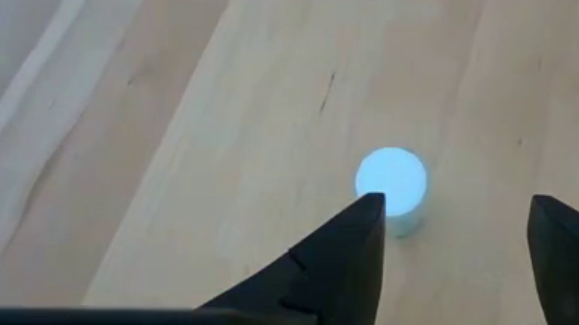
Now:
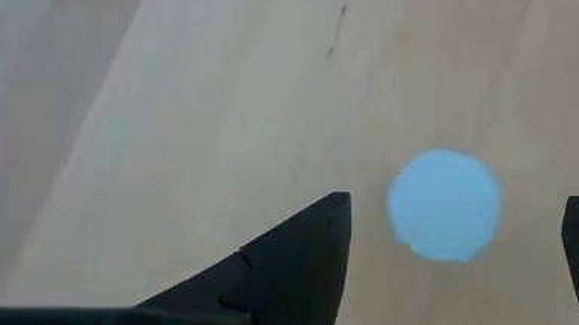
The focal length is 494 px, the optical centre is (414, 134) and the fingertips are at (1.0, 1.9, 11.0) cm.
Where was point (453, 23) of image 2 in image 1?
[411, 78]
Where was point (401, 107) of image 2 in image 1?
[376, 141]
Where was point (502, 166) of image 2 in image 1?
[452, 177]
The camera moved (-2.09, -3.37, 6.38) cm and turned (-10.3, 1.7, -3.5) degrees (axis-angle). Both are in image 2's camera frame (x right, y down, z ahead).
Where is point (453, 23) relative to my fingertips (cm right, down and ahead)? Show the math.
Match in image 1: (411, 78)
Lens distortion: small
Without the rotation = (411, 78) rotated by (10.3, -1.7, 3.5) degrees = (402, -15)
Shift in x = 402 - 453 = -51 px
Pixels from centre = 402 - 414 = -12 px
Depth = (focal length * move right - pixels from centre * move ahead) / shift = (494 * (-2.09) - (-12) * 6.38) / (-51) = (-1032.46 - (-76.56)) / (-51) = -955.9 / (-51) = 18.7 cm
Right of the camera = (x - centre x) * depth / focal length = (453 - 414) * 18.7 / 494 = 1.5 cm
Down from the camera = (y - centre y) * depth / focal length = (23 - 134) * 18.7 / 494 = -4.2 cm
From the fingertips = (right, down, depth) - fingertips = (1.5, -4.2, 18.7) - (1.0, 1.9, 11.0) = (0.5, -6.1, 7.7) cm
If I closed now, would that point be between the fingertips? no
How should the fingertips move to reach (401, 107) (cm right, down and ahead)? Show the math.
Match in image 1: (376, 141)
Lens distortion: small
Without the rotation = (376, 141) rotated by (10.3, -1.7, 3.5) degrees = (363, 49)
Shift in y = 49 - 107 = -58 px
Pixels from centre = 49 - 134 = -85 px
Depth = (focal length * move down - pixels from centre * move ahead) / shift = (494 * (-3.37) - (-85) * 6.38) / (-58) = (-1664.78 - (-542.3)) / (-58) = -1122.48 / (-58) = 19.4 cm
Right of the camera = (x - centre x) * depth / focal length = (401 - 414) * 19.4 / 494 = -0.5 cm
Down from the camera = (y - centre y) * depth / focal length = (107 - 134) * 19.4 / 494 = -1.1 cm
From the fingertips = (right, down, depth) - fingertips = (-0.5, -1.1, 19.4) - (1.0, 1.9, 11.0) = (-1.5, -3.0, 8.4) cm
If I closed now, would that point be between the fingertips? no
